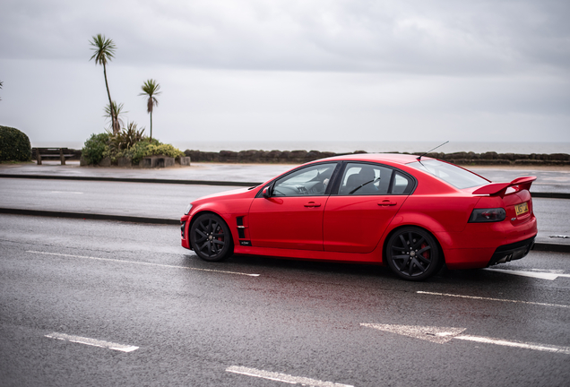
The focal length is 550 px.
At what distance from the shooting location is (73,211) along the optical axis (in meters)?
12.1

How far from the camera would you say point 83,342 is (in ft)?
15.0

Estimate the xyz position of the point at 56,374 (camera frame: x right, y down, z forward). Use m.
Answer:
(-1.66, 1.32, 3.98)

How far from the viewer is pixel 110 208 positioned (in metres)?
13.1

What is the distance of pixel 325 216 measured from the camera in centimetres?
671

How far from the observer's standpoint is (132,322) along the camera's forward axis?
5.11 m

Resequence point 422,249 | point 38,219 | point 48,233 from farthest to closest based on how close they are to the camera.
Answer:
point 38,219 → point 48,233 → point 422,249

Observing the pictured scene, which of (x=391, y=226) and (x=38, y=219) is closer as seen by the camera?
(x=391, y=226)

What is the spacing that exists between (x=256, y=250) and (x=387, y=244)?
177 centimetres

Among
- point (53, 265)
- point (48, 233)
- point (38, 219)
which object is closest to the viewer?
point (53, 265)

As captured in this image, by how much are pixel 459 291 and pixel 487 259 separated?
0.47 metres

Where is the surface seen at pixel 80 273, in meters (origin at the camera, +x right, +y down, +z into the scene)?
(-2.62, 1.03, 7.00)

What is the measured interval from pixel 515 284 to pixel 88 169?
24.7m

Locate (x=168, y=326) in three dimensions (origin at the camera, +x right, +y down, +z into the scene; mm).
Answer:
(-1070, 1217, 4996)

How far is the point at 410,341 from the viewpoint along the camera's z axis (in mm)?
4578

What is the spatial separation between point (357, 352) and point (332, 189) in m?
2.83

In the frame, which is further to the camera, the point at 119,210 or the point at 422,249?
the point at 119,210

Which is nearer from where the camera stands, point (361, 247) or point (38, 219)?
point (361, 247)

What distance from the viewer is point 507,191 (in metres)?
6.33

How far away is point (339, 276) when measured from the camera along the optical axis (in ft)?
22.5

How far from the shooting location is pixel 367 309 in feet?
17.9

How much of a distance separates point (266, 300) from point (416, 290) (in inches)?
66.2

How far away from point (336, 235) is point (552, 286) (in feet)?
8.31
